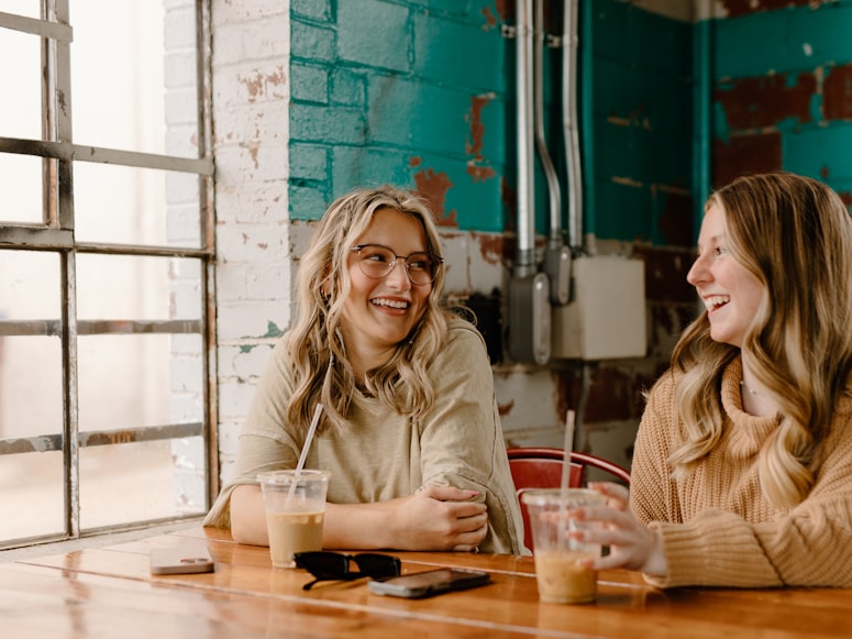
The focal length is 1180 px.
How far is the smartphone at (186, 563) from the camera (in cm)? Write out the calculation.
Opposite edges: (149, 562), (213, 560)
True size parallel to the image plane ~ 9.8 cm
Size in pixels = sqrt((213 - 149)**2 + (562 - 560)**2) = 64 px
Distance from the camera = focal length * true size / size in pixels = 1180 * 9.8 / 64 = 180.7 cm
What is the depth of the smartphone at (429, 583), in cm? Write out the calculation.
Opposite edges: (374, 593), (487, 573)
True size parallel to the image plane ~ 15.8 cm
Size in pixels = sqrt((487 - 374)**2 + (593 - 573)**2) = 115 px
Distance from the camera = focal length * true size / size in pixels = 1180 * 15.8 / 115 = 162.1 cm
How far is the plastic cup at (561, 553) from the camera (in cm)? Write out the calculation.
Opposite edges: (561, 489), (561, 604)
True size parallel to the image plane ~ 14.9 cm
Size in pixels = 604 - 489 = 115 px
Distance from the camera = focal length * true size / size in pixels = 1180 * 14.9 / 115 = 152.9 cm
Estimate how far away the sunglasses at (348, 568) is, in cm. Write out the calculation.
Opposite edges: (303, 570), (398, 557)
True size parallel to the image plane ~ 13.8 cm
Size in pixels = sqrt((398 - 303)**2 + (570 - 557)**2) = 96 px
Distance from the camera = focal length * true size / size in pixels = 1180 * 13.8 / 96 = 169.6 cm
